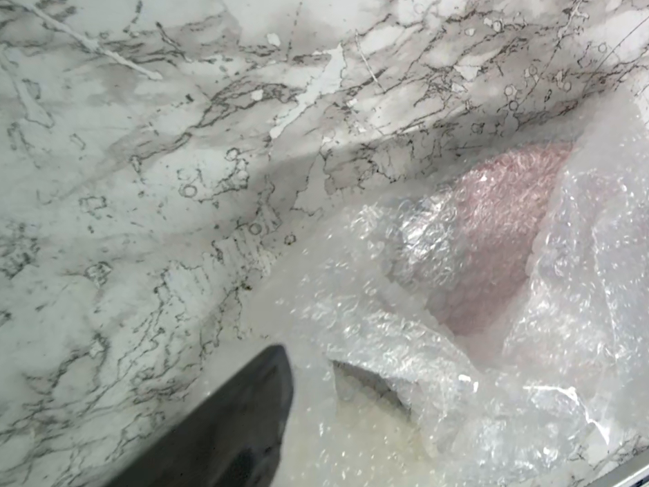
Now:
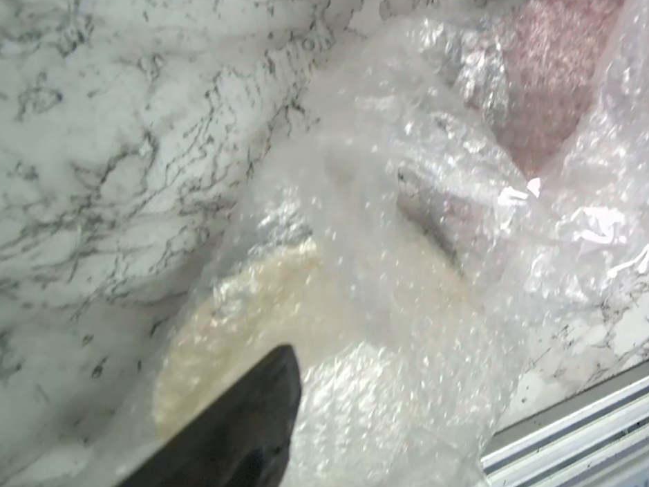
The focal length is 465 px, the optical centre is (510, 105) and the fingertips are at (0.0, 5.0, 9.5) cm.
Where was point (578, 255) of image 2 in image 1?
[524, 429]
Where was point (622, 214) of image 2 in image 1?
[564, 390]
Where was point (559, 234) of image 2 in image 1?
[504, 411]
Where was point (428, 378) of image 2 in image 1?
out of view
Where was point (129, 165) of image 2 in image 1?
[80, 366]
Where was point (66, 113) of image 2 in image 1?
[15, 328]
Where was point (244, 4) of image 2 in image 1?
[188, 203]
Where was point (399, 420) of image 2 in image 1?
out of view
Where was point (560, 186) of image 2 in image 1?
[502, 364]
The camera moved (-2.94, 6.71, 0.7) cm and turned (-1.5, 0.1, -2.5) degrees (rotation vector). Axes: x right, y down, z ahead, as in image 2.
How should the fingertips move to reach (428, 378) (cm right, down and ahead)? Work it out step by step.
In image 1: out of view, so can't triangulate
Estimated depth ≈ 21.2 cm
Right of the camera ≈ -3.8 cm
Down from the camera ≈ 11.6 cm
Offset = (right, down, depth) − fingertips = (-3.8, 11.6, 21.2) − (0.0, 5.0, 9.5) = (-3.8, 6.6, 11.7) cm
Between the fingers? no
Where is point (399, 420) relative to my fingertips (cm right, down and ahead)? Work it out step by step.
In image 1: out of view, so can't triangulate
Estimated depth ≈ 20.8 cm
Right of the camera ≈ -5.0 cm
Down from the camera ≈ 13.2 cm
Offset = (right, down, depth) − fingertips = (-5.0, 13.2, 20.8) − (0.0, 5.0, 9.5) = (-5.0, 8.2, 11.3) cm
Between the fingers? no
